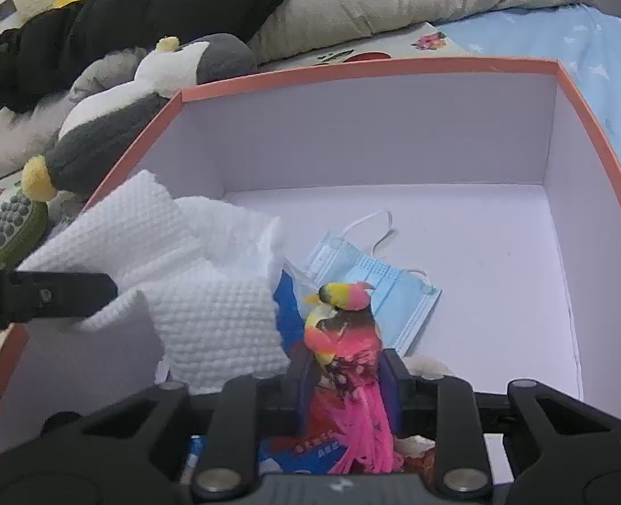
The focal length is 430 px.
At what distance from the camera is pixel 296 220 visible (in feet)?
1.197

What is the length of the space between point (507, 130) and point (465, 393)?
265 millimetres

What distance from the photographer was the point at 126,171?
0.926ft

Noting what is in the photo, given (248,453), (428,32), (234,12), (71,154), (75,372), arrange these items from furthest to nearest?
(428,32) > (234,12) > (71,154) > (75,372) > (248,453)

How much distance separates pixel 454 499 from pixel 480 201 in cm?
30.5

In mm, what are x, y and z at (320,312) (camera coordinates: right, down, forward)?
(4, 24, 168)

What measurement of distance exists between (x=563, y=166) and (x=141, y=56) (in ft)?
1.946

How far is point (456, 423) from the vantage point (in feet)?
0.259

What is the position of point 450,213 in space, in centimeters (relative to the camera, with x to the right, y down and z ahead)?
(11.3, -3.2, 32.6)

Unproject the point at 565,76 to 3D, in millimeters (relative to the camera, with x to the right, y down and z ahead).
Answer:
(171, -122, 231)

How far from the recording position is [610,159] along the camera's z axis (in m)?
0.173

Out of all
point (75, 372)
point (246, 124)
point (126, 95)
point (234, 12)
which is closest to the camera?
point (75, 372)

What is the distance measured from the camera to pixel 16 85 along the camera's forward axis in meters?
0.616

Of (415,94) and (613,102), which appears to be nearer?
(415,94)

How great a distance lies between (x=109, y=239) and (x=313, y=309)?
10.1 centimetres

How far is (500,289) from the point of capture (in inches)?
10.62

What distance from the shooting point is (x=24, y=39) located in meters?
0.591

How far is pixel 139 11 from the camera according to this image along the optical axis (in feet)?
1.718

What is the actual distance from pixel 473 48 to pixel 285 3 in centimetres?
28.6

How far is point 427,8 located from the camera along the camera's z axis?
0.583 metres

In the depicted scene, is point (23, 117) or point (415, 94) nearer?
point (415, 94)

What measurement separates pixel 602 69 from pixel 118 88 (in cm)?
62.3

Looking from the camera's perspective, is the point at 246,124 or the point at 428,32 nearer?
the point at 246,124
